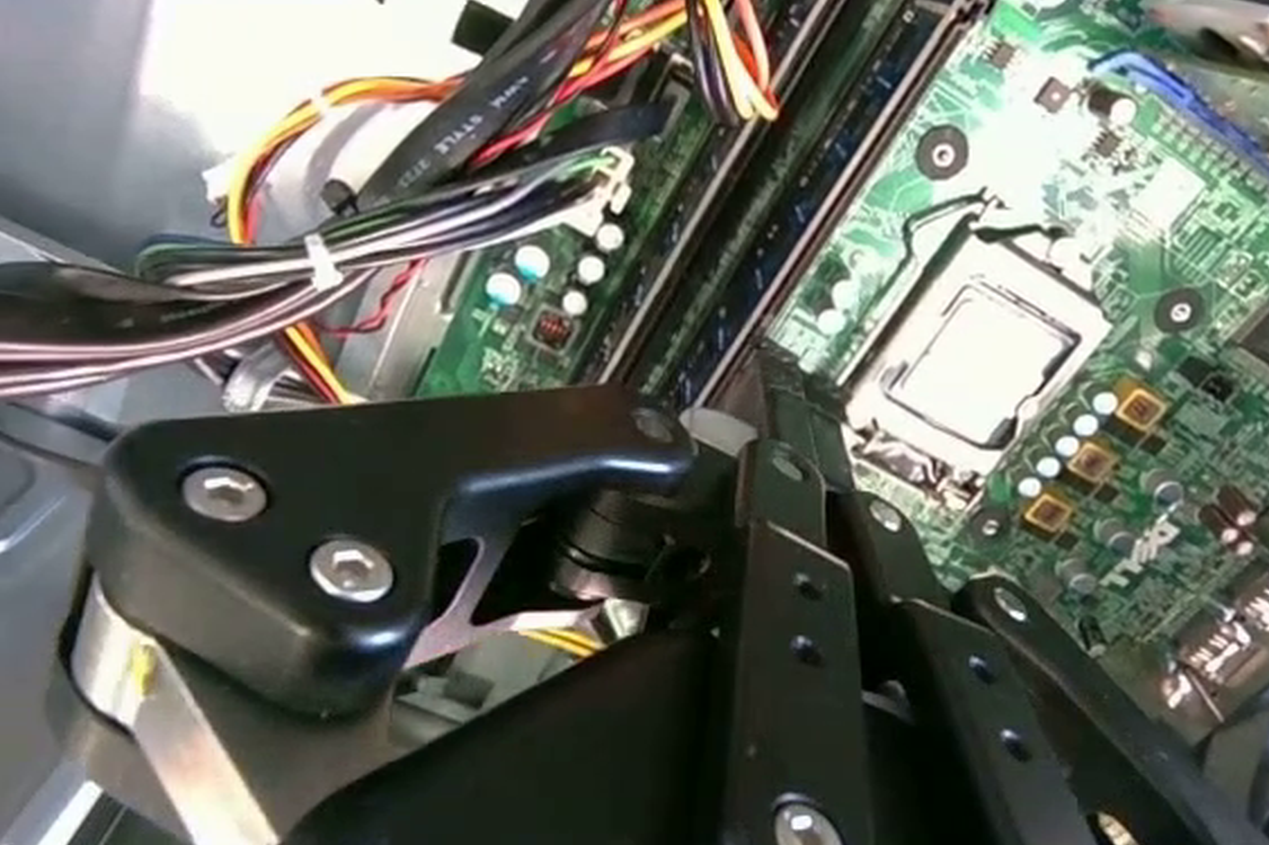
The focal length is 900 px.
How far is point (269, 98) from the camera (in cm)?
21.1
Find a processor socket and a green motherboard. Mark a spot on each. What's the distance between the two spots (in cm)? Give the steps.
Processor socket: at (990, 339), depth ≈ 21.7 cm
Green motherboard: at (1249, 332), depth ≈ 22.2 cm
Offset in the image plane ≈ 6.7 cm
Depth offset = 22.2 - 21.7 = 0.5 cm
Straight-line distance = sqrt(offset in the image plane^2 + depth offset^2) = sqrt(6.7^2 + 0.5^2) = 6.7 cm
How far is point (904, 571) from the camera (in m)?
0.114
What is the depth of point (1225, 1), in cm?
13.8
